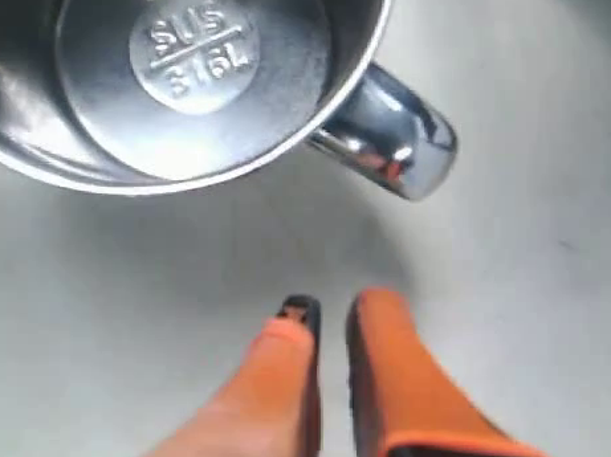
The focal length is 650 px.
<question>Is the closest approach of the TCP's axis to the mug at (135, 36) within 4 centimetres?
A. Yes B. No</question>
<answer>B</answer>
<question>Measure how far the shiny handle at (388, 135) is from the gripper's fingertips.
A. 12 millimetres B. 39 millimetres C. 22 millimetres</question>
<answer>B</answer>
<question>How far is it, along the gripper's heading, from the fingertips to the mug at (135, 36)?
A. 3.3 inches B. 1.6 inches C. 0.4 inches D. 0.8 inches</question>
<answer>A</answer>
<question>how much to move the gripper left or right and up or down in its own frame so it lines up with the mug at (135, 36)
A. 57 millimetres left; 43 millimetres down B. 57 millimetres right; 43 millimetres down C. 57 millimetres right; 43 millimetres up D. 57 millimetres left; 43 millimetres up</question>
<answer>D</answer>
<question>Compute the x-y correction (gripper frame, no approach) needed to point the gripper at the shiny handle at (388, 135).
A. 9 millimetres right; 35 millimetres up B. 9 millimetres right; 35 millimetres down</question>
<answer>A</answer>
